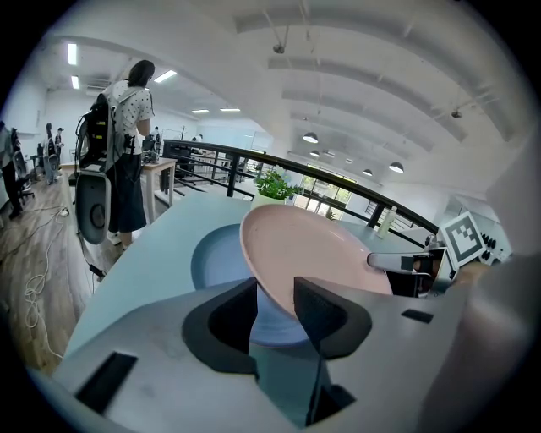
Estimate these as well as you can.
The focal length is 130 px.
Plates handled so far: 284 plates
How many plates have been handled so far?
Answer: So far, 284 plates have been handled.
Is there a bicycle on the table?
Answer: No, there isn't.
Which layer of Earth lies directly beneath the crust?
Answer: The mantle lies directly beneath the crust.
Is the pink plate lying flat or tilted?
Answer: The pink plate is tilted.
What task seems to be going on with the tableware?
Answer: Stacking or separating plates
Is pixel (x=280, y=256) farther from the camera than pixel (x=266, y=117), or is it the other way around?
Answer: The farther one is pixel (x=266, y=117).
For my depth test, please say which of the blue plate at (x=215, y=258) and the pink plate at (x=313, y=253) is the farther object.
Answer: Probably the blue plate.
